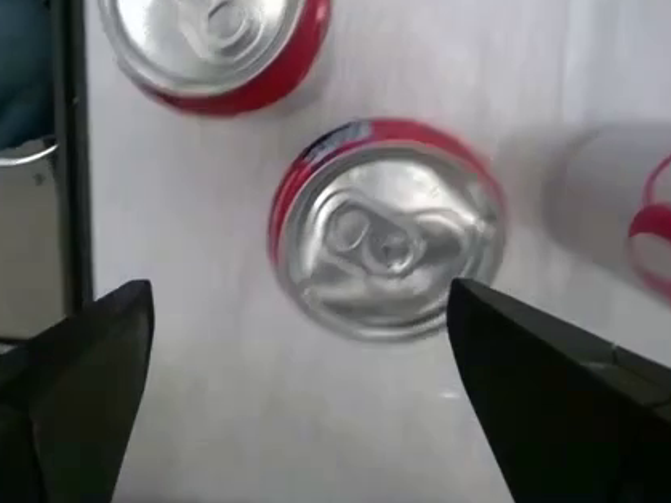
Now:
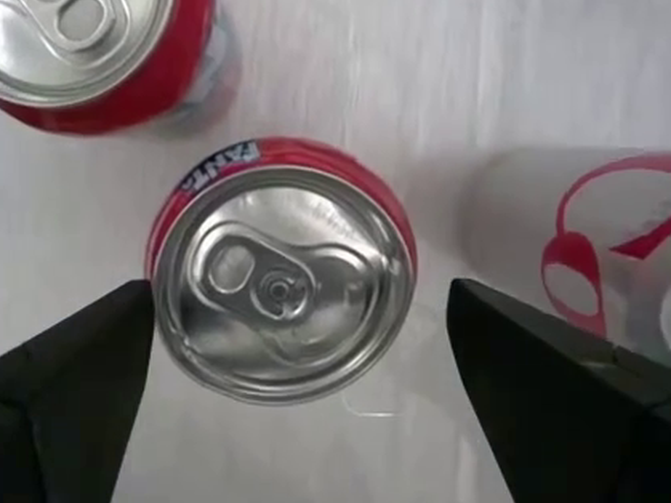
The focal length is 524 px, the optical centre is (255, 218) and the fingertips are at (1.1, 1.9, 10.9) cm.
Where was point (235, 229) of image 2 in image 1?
[350, 196]
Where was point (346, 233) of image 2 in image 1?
[446, 201]
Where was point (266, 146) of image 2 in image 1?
[378, 125]
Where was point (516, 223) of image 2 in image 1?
[603, 195]
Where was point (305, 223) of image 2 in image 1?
[410, 192]
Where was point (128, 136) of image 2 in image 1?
[243, 119]
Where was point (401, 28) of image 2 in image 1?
[489, 14]
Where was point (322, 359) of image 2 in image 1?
[424, 308]
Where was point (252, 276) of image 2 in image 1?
[365, 236]
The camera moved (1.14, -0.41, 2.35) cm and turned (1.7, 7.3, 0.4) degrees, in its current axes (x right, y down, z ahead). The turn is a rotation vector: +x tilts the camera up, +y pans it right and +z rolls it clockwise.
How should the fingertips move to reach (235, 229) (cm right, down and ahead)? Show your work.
In image 1: (350, 196)
Lens distortion: small
Corrected for the turn = (350, 196) rotated by (-1.7, -7.3, -0.4) degrees = (282, 211)
Shift in x = 282 − 235 = 47 px
Pixels from centre = 282 − 255 = 27 px
Depth = (focal length × move right − pixels from centre × move ahead) ÷ shift = (524 × 1.14 − 27 × 2.35) ÷ 47 = (597.36 − 63.45) ÷ 47 = 533.91 ÷ 47 = 11.4 cm
Right of the camera = (x − centre x) × depth ÷ focal length = (235 − 255) × 11.4 ÷ 524 = -0.4 cm
Down from the camera = (y − centre y) × depth ÷ focal length = (229 − 218) × 11.4 ÷ 524 = 0.2 cm
From the fingertips = (right, down, depth) − fingertips = (-0.4, 0.2, 11.4) − (1.1, 1.9, 10.9) = (-1.5, -1.7, 0.5) cm
Would the fingertips close on that exact spot? maybe
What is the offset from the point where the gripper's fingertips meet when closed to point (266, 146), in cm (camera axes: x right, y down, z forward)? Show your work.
In image 1: (378, 125)
Lens distortion: small
Corrected for the turn = (378, 125) rotated by (-1.7, -7.3, -0.4) degrees = (308, 142)
Shift in x = 308 − 266 = 42 px
Pixels from centre = 308 − 255 = 53 px
Depth = (focal length × move right − pixels from centre × move ahead) ÷ shift = (524 × 1.14 − 53 × 2.35) ÷ 42 = (597.36 − 124.55) ÷ 42 = 472.81 ÷ 42 = 11.3 cm
Right of the camera = (x − centre x) × depth ÷ focal length = (266 − 255) × 11.3 ÷ 524 = 0.2 cm
Down from the camera = (y − centre y) × depth ÷ focal length = (146 − 218) × 11.3 ÷ 524 = -1.6 cm
From the fingertips = (right, down, depth) − fingertips = (0.2, -1.6, 11.3) − (1.1, 1.9, 10.9) = (-0.9, -3.5, 0.4) cm
Would the fingertips close on that exact spot? no
